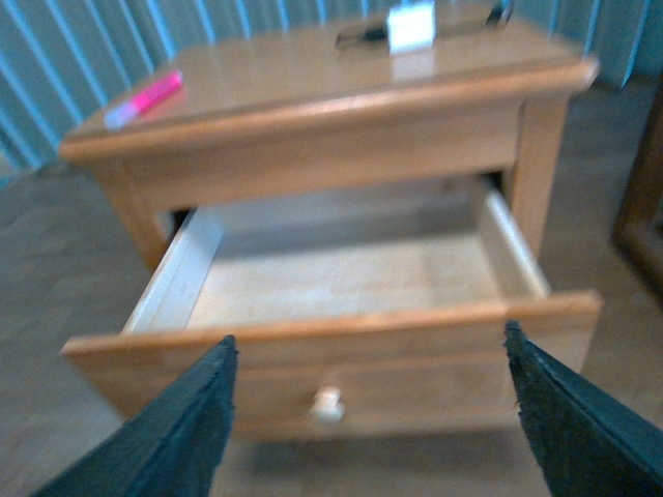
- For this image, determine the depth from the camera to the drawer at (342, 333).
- 269 mm
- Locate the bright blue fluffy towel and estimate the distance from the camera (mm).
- No bright blue fluffy towel in this image
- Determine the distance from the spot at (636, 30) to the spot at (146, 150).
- 1606 mm
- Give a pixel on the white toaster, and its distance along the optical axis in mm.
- Not in this picture
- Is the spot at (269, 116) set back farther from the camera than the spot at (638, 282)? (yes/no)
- No
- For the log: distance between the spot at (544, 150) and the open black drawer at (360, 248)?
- Not in the image
